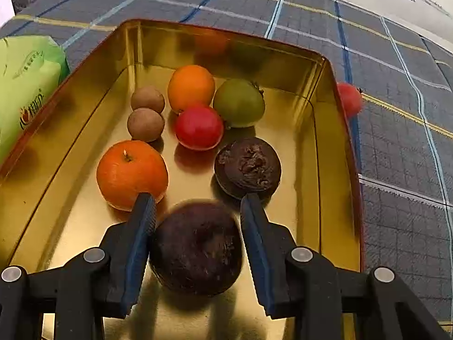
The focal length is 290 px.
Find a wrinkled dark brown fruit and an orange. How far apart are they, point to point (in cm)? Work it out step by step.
Wrinkled dark brown fruit: pixel (196, 245), depth ~ 9.2 cm
Orange: pixel (191, 84), depth ~ 20.0 cm
Difference in the image plane ~ 7.1 cm
Depth difference = 20.0 - 9.2 = 10.8 cm
Distance = sqrt(difference in the image plane**2 + depth difference**2) = sqrt(7.1**2 + 10.8**2) = 12.9 cm
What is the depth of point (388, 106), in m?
0.26
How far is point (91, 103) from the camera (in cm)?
20.3
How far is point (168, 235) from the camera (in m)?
0.09
